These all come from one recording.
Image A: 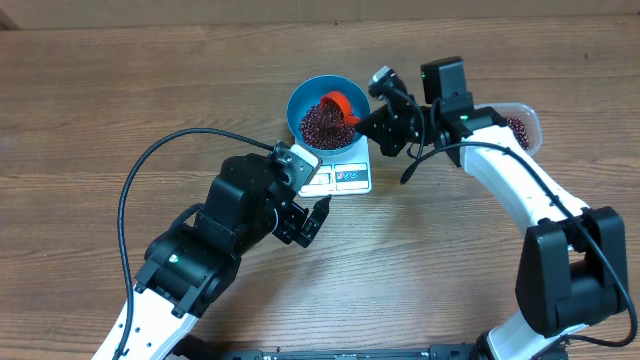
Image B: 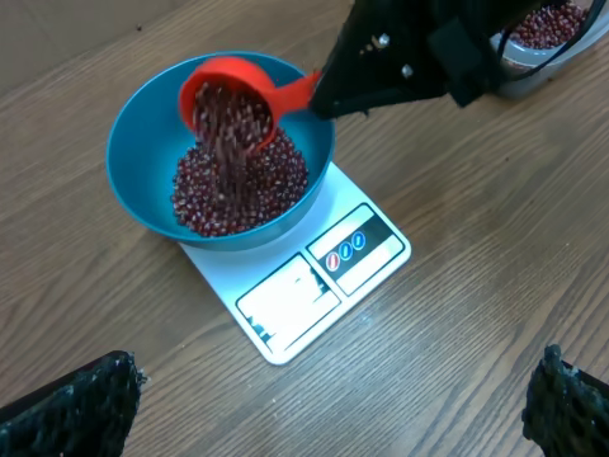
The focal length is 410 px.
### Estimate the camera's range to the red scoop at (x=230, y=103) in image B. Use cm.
Its depth is about 27.0 centimeters.

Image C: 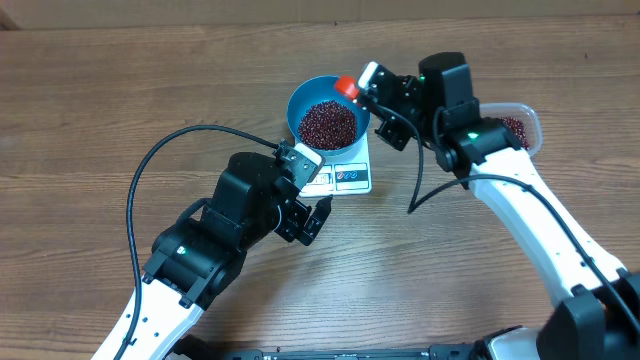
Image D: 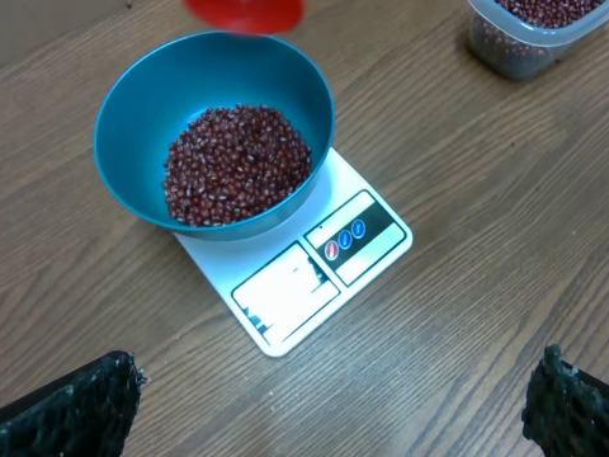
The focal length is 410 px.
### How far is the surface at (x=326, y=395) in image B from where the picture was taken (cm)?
The surface at (x=326, y=395) in image B sits about 31.9 centimeters away.

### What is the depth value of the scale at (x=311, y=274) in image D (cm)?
I'd estimate 32.8 centimeters.

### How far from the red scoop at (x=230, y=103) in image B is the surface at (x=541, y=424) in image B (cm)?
Just about 24.3 centimeters.

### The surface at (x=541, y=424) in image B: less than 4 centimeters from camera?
No

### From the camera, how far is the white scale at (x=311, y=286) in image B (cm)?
I'd estimate 33.9 centimeters.

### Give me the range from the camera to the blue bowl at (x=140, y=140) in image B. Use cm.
Looks like 33.8 centimeters.

